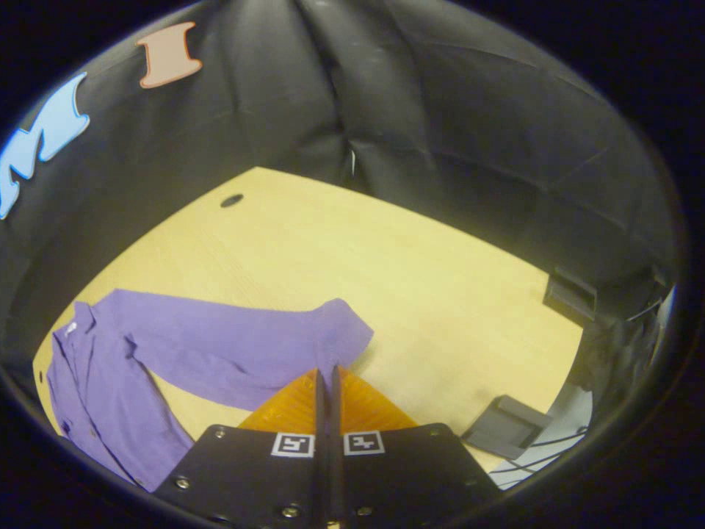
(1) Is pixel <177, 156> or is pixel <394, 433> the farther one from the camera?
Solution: pixel <177, 156>
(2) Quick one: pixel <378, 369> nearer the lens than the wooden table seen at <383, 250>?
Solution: yes
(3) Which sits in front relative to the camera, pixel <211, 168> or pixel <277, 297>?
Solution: pixel <277, 297>
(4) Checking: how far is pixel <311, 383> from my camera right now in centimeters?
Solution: 12 cm
